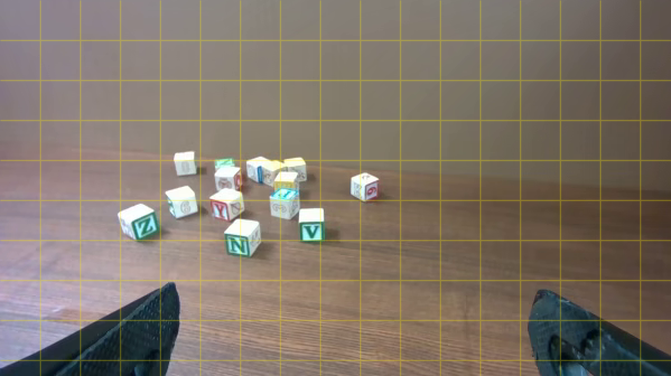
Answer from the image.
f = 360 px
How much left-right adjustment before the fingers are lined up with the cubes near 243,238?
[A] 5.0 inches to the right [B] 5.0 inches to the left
B
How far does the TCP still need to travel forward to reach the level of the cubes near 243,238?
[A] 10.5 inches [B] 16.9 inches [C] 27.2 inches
A
